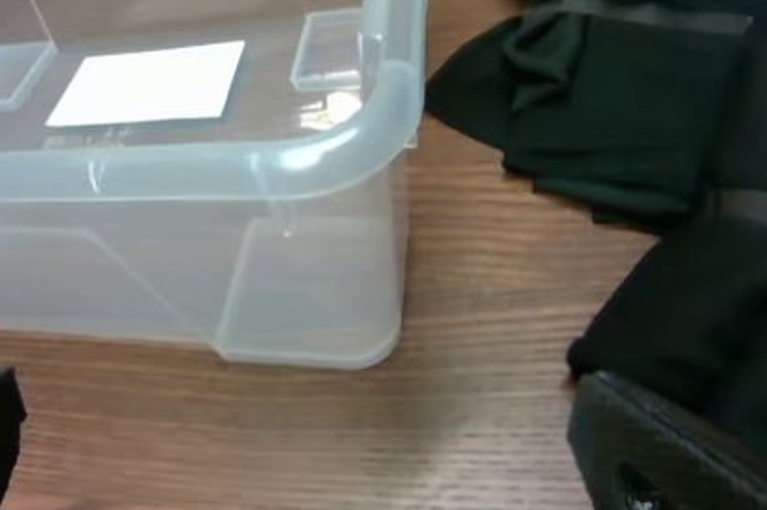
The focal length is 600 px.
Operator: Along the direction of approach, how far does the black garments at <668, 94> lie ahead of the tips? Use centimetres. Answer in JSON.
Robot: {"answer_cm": 17.8}
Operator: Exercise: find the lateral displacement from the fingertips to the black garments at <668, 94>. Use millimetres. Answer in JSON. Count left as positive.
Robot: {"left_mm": -160}
